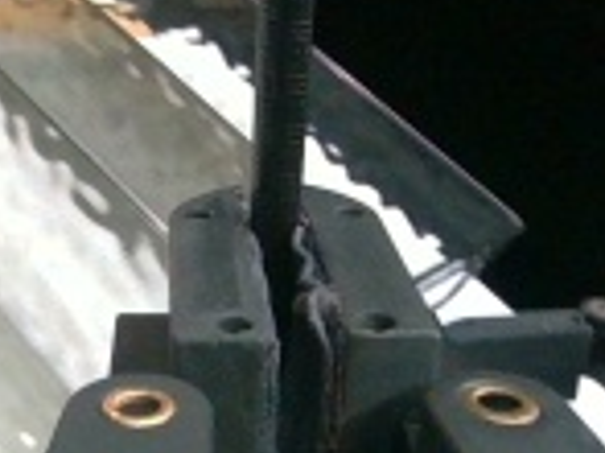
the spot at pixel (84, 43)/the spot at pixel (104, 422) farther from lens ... the spot at pixel (84, 43)
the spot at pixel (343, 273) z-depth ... 90 mm
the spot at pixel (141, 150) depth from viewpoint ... 392 mm
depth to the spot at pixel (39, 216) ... 308 mm
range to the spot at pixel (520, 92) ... 1159 mm
